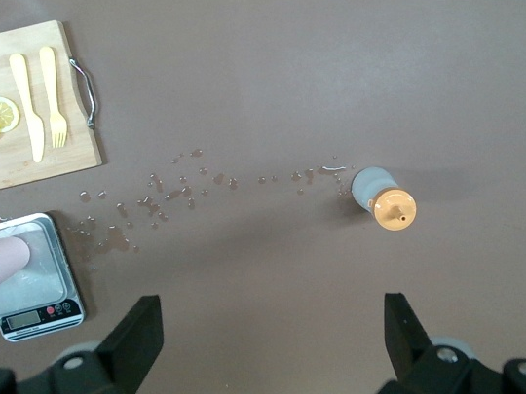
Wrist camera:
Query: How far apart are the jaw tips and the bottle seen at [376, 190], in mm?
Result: 376 mm
